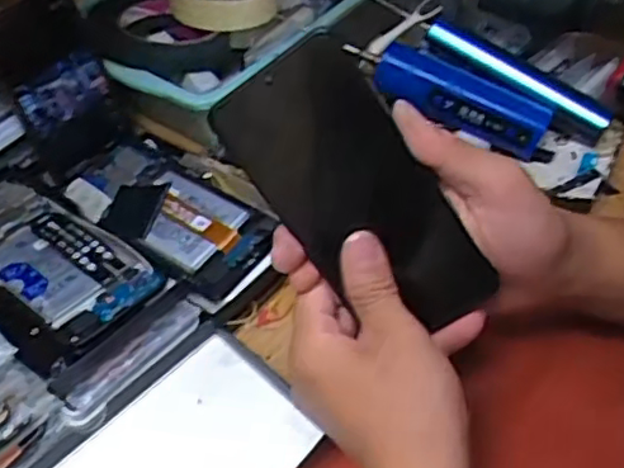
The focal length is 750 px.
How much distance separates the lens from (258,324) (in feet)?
1.581

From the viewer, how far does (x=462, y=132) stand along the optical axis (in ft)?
1.806

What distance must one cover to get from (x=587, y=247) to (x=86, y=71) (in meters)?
0.360

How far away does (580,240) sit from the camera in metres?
0.369

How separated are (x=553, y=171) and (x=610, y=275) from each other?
16.7cm

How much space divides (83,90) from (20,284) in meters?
0.158

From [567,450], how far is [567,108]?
0.250 m

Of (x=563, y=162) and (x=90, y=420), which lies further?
(x=563, y=162)

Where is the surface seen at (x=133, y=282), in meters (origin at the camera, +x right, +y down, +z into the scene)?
(-0.109, 0.030, 0.456)

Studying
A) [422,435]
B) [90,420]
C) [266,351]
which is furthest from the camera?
[266,351]

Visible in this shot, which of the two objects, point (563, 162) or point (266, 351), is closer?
point (266, 351)

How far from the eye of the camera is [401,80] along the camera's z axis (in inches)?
21.15

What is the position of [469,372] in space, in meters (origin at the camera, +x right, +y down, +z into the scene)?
(0.090, 0.079, 0.422)

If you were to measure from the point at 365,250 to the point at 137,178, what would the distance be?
0.755 ft

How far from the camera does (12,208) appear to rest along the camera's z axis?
496 mm

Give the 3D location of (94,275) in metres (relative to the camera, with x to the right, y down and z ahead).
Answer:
(-0.133, 0.026, 0.455)

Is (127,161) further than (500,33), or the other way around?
(500,33)

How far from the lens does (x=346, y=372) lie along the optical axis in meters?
0.331

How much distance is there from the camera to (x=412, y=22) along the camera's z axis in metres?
0.571

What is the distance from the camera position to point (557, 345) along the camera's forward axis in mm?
442

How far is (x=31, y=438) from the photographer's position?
39.7cm

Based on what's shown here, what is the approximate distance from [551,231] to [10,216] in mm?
339

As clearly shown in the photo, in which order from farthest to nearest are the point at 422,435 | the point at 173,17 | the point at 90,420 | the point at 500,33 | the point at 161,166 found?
the point at 500,33 > the point at 173,17 > the point at 161,166 > the point at 90,420 > the point at 422,435
